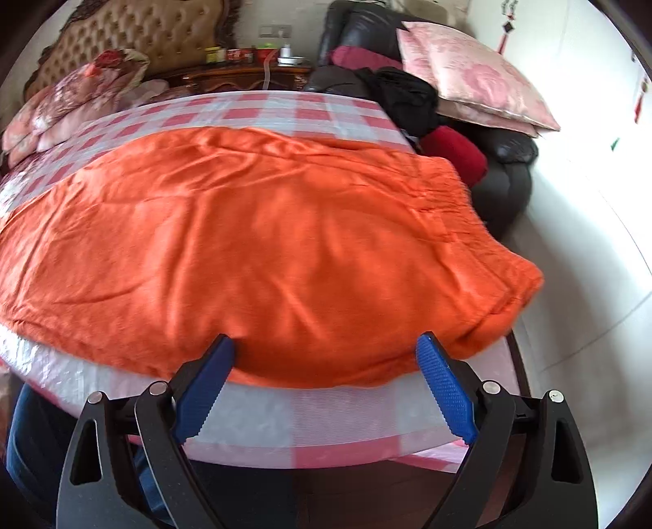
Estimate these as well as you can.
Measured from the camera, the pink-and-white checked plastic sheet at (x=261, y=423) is 104 millimeters away.
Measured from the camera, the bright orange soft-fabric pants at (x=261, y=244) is 143 millimeters away.
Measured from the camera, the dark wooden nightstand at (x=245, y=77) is 790 millimeters away.
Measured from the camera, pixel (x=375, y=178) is 183 millimeters away.
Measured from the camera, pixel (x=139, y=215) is 148 millimeters away.
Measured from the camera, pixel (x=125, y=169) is 170 millimeters away.
